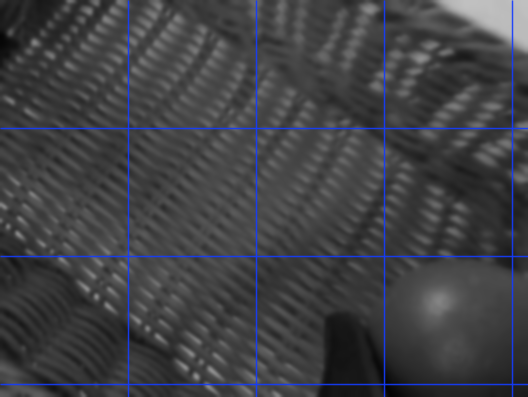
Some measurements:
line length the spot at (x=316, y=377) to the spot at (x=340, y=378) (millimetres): 168
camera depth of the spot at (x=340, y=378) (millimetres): 87
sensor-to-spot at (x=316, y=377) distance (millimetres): 247
